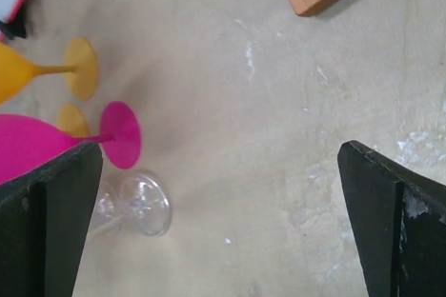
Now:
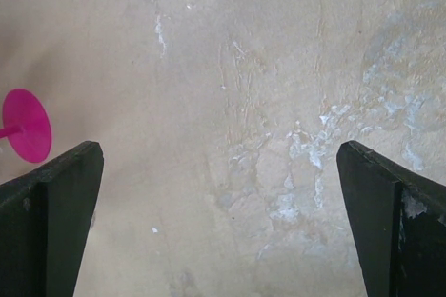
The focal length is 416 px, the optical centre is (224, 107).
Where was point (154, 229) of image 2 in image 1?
[227, 240]
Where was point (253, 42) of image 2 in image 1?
[336, 69]
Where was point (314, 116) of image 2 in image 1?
[391, 141]
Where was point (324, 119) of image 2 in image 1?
[402, 145]
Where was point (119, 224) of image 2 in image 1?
[195, 232]
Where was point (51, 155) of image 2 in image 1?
[139, 163]
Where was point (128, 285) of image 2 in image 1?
[197, 292]
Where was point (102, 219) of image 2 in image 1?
[179, 226]
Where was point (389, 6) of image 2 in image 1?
out of view
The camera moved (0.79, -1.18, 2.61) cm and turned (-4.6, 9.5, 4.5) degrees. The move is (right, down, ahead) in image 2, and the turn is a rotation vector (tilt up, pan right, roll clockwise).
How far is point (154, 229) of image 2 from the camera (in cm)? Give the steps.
In image 1: (227, 240)
Lens distortion: small
With the camera's turn undone = (227, 240) rotated by (4.6, -9.5, -4.5) degrees = (167, 207)
Disparity in y = 207 − 229 = -22 px
Pixels from centre = 207 − 107 = 100 px
Depth = (focal length × move down − pixels from centre × move ahead) / disparity = (416 × (-1.18) − 100 × 2.61) / (-22) = (-490.88 − 261) / (-22) = -751.88 / (-22) = 34.2 cm
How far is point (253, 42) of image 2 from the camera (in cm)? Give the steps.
In image 1: (336, 69)
Lens distortion: small
With the camera's turn undone = (336, 69) rotated by (4.6, -9.5, -4.5) degrees = (261, 31)
Disparity in y = 31 − 42 = -11 px
Pixels from centre = 31 − 107 = -76 px
Depth = (focal length × move down − pixels from centre × move ahead) / disparity = (416 × (-1.18) − (-76) × 2.61) / (-11) = (-490.88 − (-198.36)) / (-11) = -292.52 / (-11) = 26.6 cm
